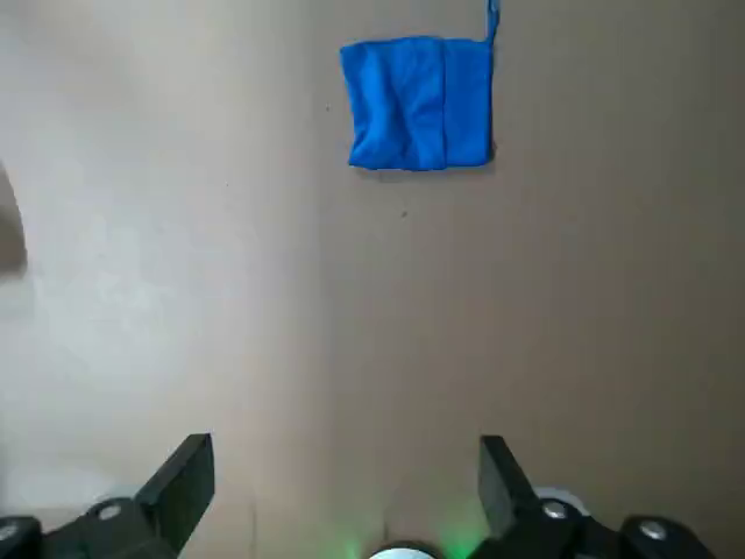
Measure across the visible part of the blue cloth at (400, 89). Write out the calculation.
Real span ≈ 16.7 cm
Edges: (348, 94), (490, 82)
Span in pixels = √((490 − 348)² + (94 − 82)²) = 143 px
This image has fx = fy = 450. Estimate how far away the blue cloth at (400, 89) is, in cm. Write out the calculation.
Distance = focal length × real span / span in pixels = 450 × 16.7 / 143 = 52.6 cm
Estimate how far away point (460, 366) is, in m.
0.62
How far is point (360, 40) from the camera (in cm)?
52.3
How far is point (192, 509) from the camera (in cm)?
12.6
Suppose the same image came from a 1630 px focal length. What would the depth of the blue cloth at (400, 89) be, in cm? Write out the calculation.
Distance = focal length × real span / span in pixels = 1630 × 16.7 / 143 = 190.4 cm
